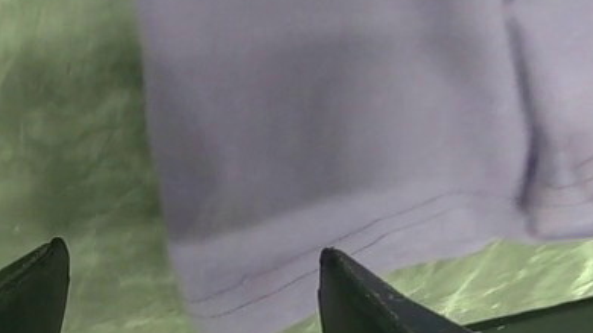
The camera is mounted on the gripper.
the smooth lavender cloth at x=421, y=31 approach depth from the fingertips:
5.7cm
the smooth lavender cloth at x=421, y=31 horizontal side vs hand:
right
